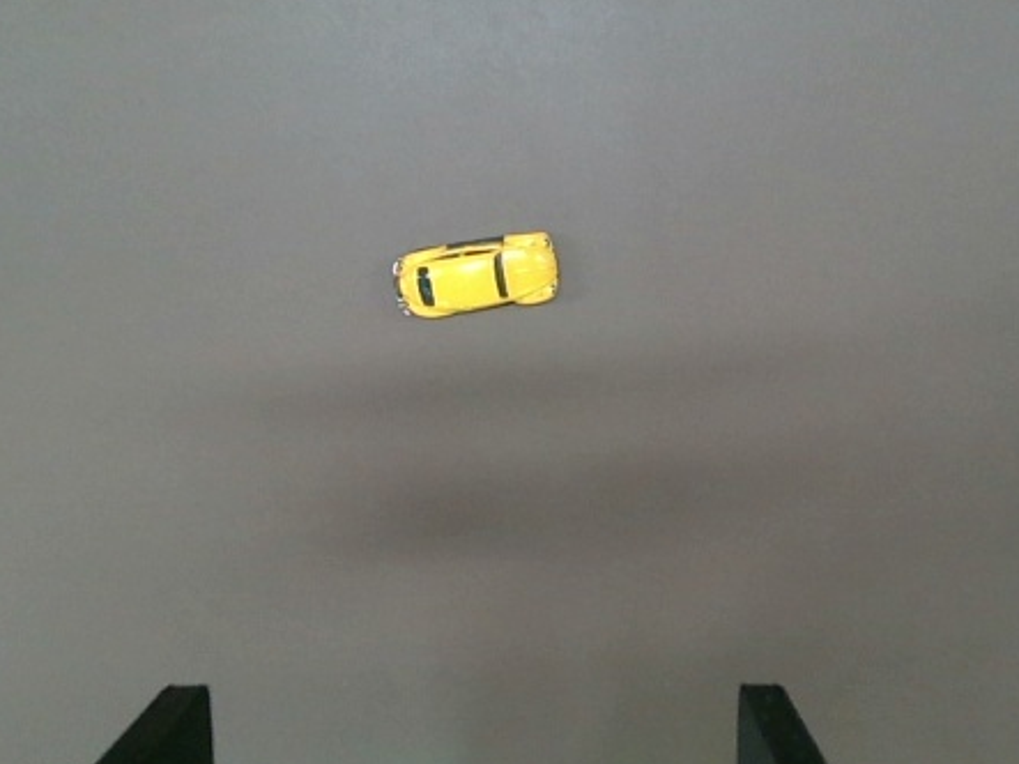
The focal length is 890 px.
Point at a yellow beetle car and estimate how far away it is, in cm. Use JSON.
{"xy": [463, 277], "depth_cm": 58.0}
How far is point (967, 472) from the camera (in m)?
0.652
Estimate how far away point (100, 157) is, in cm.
58.9
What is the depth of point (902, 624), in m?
0.682
